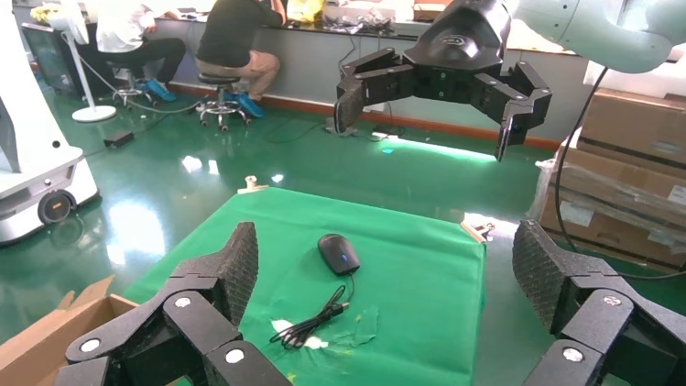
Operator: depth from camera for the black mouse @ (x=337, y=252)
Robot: I'd estimate 75.3 cm.
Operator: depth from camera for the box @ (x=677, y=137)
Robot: I'd estimate 161.8 cm.
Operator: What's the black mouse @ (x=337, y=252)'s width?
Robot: About 5.8 cm.
